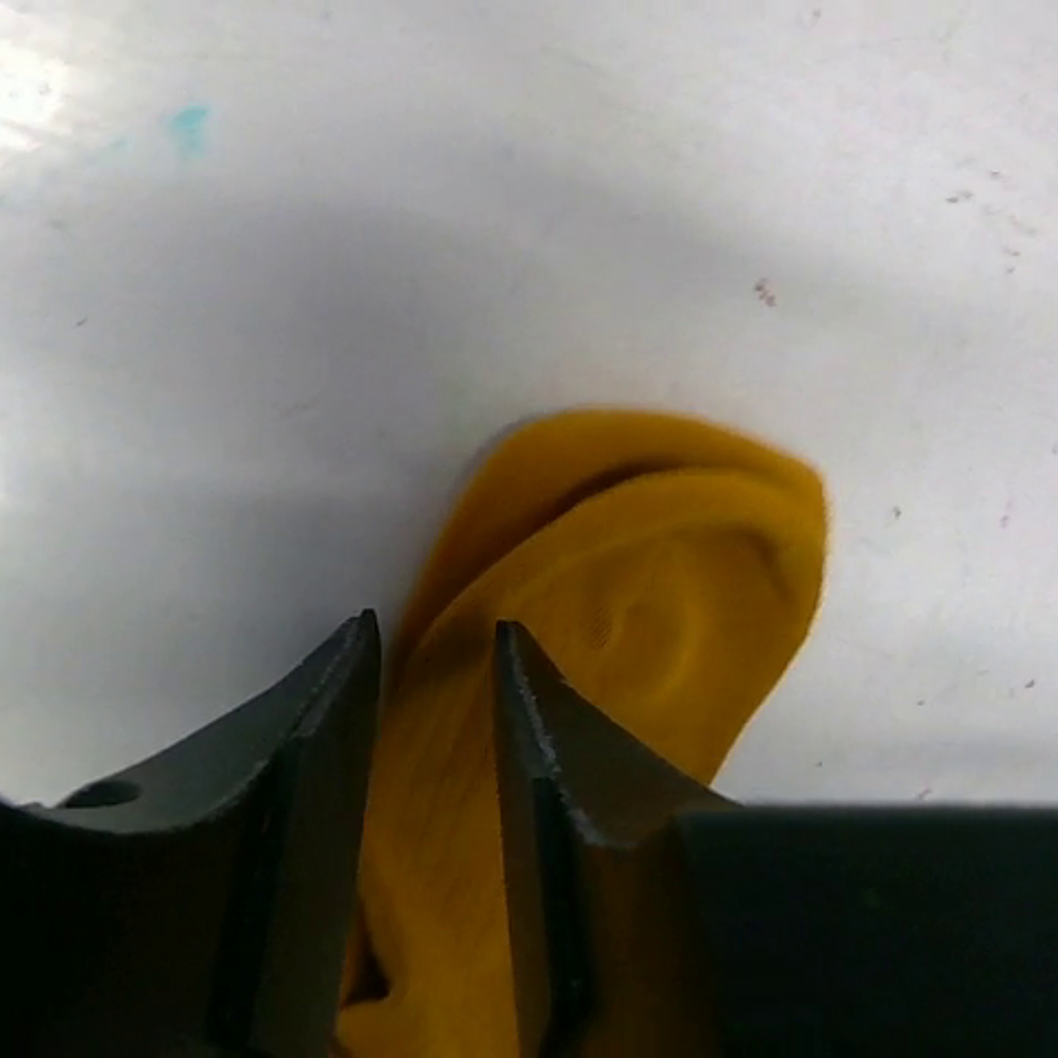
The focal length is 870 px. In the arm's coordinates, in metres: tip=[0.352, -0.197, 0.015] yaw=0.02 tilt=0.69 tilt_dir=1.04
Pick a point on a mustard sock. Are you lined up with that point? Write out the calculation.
Mustard sock: at (653, 541)
Spot straight below the gripper: (425, 630)
Error right in the image ≈ 0.043 m
Error up in the image ≈ 0.013 m
Image right, in the arm's axes = (cos(yaw), sin(yaw)) = (cos(0.02), sin(0.02)) = (1.000, 0.020)
Image up, in the arm's axes = (-sin(yaw), cos(yaw)) = (-0.020, 1.000)
Move = error right * image right + error up * image up = 0.043 * (1.000, 0.020) + 0.013 * (-0.020, 1.000) = (0.043, 0.014) m
Target = tip + move = (0.352, -0.197) + (0.043, 0.014) = (0.395, -0.183) m
Length of the move = sqrt(0.043^2 + 0.014^2) = 0.045 m
Lined up (within 0.02 m)? 0.045 >= 0.02, so no
